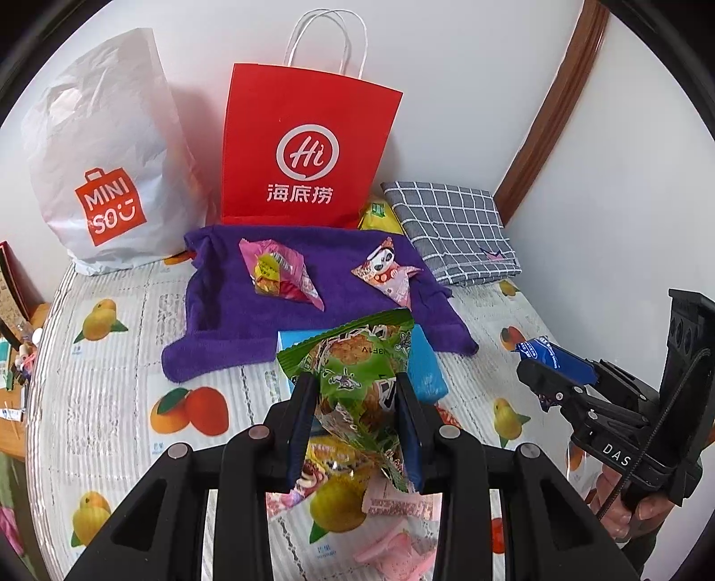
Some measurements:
In this picture, how far from the camera is the spot at pixel 292,257, in centimetres? Use a full sentence. -> The distance from the camera to the spot at pixel 292,257 is 30.8 cm.
What's the camera's distance to the spot at pixel 191,208, in centimetres? Use a full sentence. -> From the lens, the spot at pixel 191,208 is about 31.3 cm away.
So how far away from us is the spot at pixel 469,319 in this picture, in centimetres? Use a full sentence. -> The camera is separated from the spot at pixel 469,319 by 42.6 cm.
What's the camera depth reading for the spot at pixel 309,195, in centimetres? Use a full sentence. -> The depth of the spot at pixel 309,195 is 37.2 cm.
